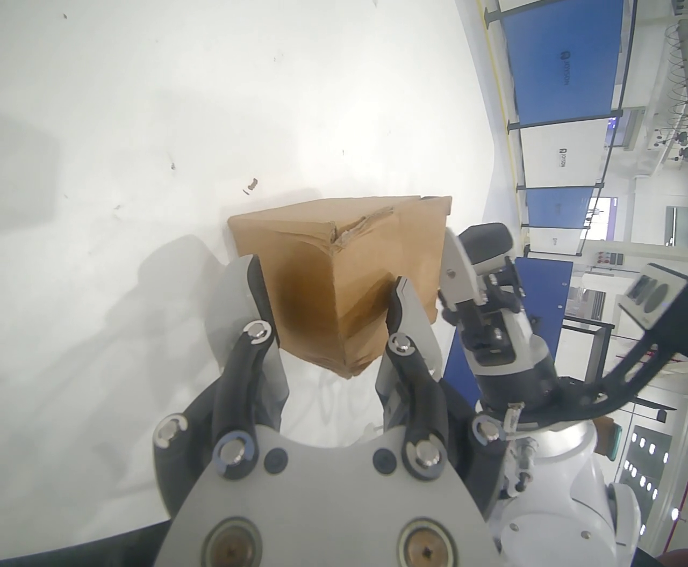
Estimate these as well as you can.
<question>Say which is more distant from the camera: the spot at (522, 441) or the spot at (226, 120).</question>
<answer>spot at (522, 441)</answer>
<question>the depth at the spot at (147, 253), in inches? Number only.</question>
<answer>4.7</answer>
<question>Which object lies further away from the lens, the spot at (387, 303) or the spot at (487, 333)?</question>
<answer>spot at (487, 333)</answer>
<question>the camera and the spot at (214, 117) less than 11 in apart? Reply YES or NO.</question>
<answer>YES</answer>
